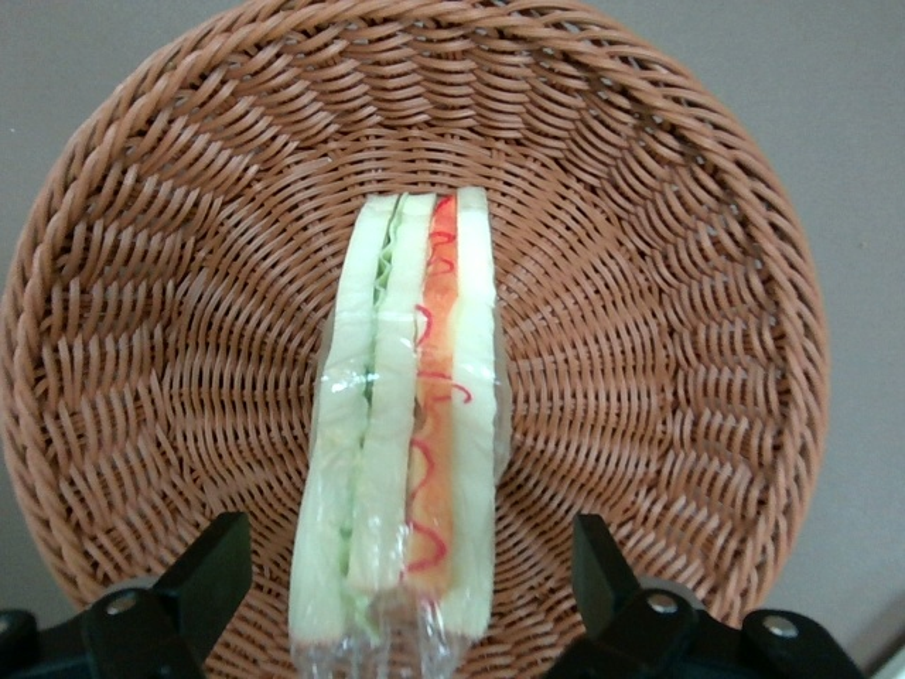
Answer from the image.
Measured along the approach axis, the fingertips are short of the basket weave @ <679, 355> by 2.9 inches.
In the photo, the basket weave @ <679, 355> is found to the right of the gripper.
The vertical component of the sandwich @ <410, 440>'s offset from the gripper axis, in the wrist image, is 1.3 inches up.
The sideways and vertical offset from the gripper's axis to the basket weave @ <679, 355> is 4.2 inches right and 1.4 inches up.
